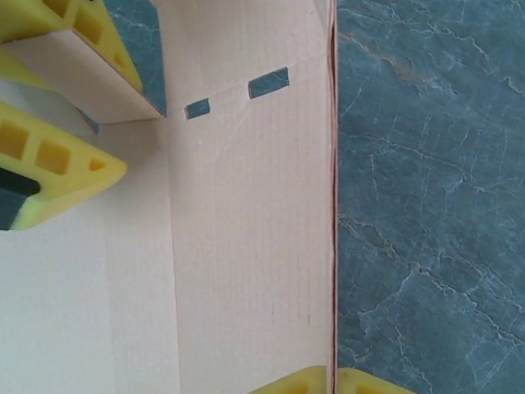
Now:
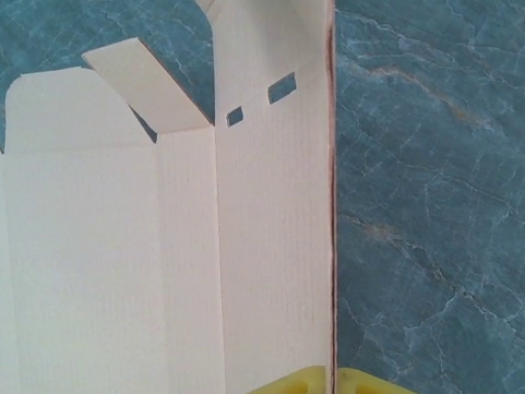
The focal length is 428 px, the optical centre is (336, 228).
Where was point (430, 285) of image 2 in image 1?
[383, 264]
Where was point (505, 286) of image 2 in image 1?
[463, 258]
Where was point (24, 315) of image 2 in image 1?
out of view
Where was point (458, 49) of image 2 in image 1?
[398, 0]
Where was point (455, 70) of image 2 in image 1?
[396, 24]
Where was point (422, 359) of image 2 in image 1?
[380, 344]
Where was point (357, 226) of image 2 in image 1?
hidden
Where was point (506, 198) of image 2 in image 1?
[459, 162]
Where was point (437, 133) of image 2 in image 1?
[380, 97]
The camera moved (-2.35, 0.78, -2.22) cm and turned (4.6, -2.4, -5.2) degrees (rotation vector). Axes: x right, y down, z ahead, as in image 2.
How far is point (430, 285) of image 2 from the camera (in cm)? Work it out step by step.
Same point in image 1: (383, 264)
Lens distortion: small
With the camera's turn undone = (383, 264) rotated by (-4.6, 2.4, 5.2) degrees = (397, 304)
Disparity in x = 397 - 430 = -33 px
Pixels from centre = 397 - 336 = 61 px
Depth = (focal length * move right - pixels from centre * move ahead) / disparity = (428 * (-2.35) - 61 * (-2.22)) / (-33) = (-1005.8 - (-135.42)) / (-33) = -870.38 / (-33) = 26.4 cm
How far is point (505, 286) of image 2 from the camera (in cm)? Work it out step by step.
Same point in image 1: (463, 258)
Lens distortion: small
With the camera's turn undone = (463, 258) rotated by (-4.6, 2.4, 5.2) degrees = (479, 306)
Disparity in x = 479 - 505 = -26 px
Pixels from centre = 479 - 336 = 143 px
Depth = (focal length * move right - pixels from centre * move ahead) / disparity = (428 * (-2.35) - 143 * (-2.22)) / (-26) = (-1005.8 - (-317.46)) / (-26) = -688.34 / (-26) = 26.5 cm
